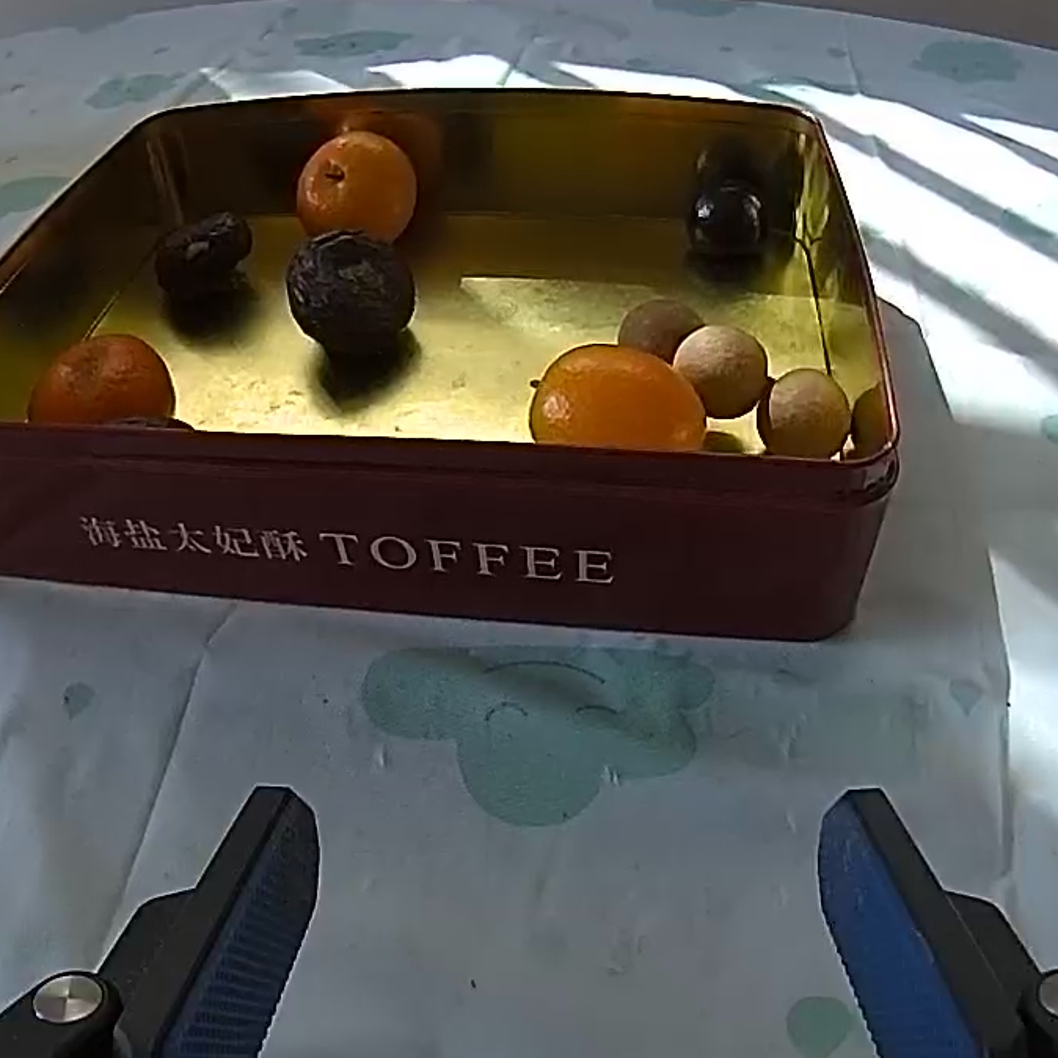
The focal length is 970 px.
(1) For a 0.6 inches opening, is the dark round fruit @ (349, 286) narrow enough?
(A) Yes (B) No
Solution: (B)
